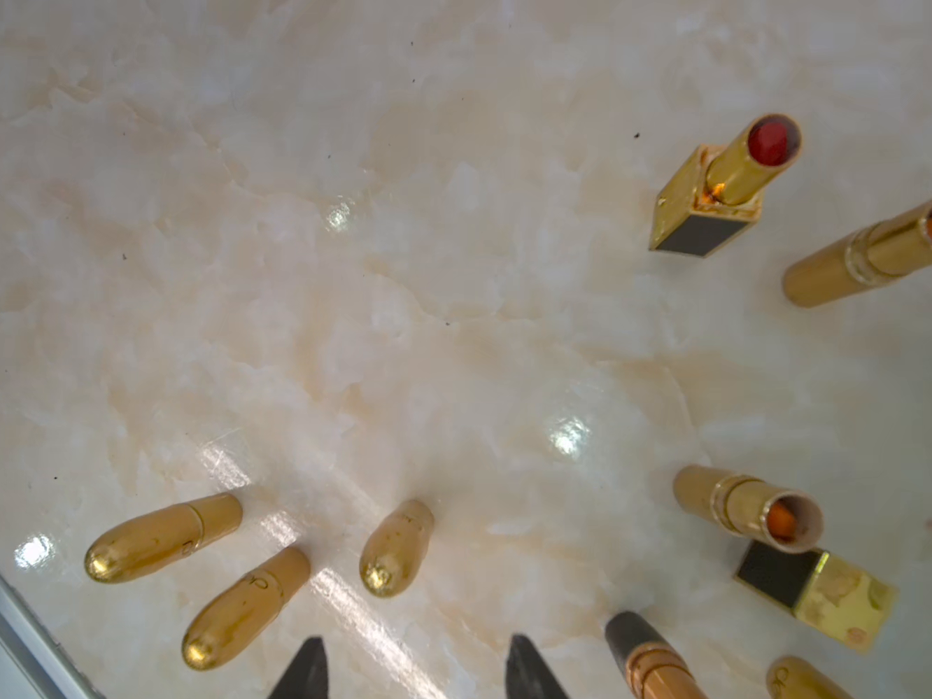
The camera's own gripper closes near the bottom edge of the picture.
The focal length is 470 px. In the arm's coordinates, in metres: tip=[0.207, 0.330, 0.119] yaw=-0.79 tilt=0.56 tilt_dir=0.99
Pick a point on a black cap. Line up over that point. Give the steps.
Black cap: pixel (628, 631)
Going straight down, the gripper lands at: (449, 552)
Offset right in the image ~ 0.068 m
Offset up in the image ~ -0.022 m
Image right, in the arm's axes = (cos(yaw), sin(yaw)) = (cos(-0.79), sin(-0.79)) = (0.704, -0.710)
Image up, in the arm's axes = (-sin(yaw), cos(yaw)) = (0.710, 0.704)
Move = offset right * image right + offset up * image up = 0.068 * (0.704, -0.710) + (-0.022) * (0.710, 0.704) = (0.032, -0.064) m
New position = tip + move = (0.207, 0.330) + (0.032, -0.064) = (0.239, 0.266) m
Length of the move = sqrt(0.032**2 + (-0.064)**2) = 0.072 m
Already lined up (within 0.02 m)? 0.072 >= 0.02, so no
